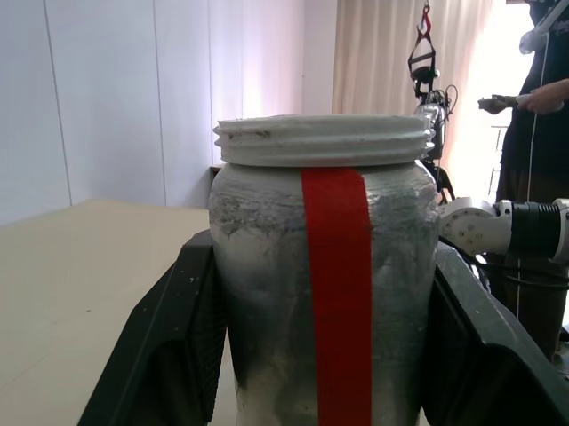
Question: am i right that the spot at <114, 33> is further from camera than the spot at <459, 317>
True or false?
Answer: True

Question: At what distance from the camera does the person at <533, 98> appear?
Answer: 908 mm

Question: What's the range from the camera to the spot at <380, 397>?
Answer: 66 mm

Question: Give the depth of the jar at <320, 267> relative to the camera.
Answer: 58 mm

